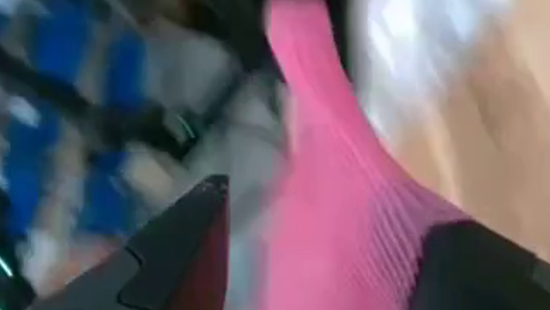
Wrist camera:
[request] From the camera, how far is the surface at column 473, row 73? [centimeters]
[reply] The camera is 37.2 centimeters from the surface at column 473, row 73.
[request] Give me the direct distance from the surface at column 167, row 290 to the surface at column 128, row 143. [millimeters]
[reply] Roughly 781 millimeters.
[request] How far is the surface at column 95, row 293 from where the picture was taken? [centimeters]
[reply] I'd say 6.3 centimeters.
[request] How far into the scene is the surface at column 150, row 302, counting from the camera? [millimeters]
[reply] Looks like 62 millimeters.
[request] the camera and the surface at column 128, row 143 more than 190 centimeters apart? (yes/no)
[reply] no
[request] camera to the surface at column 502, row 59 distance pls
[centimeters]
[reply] Its depth is about 35.2 centimeters.
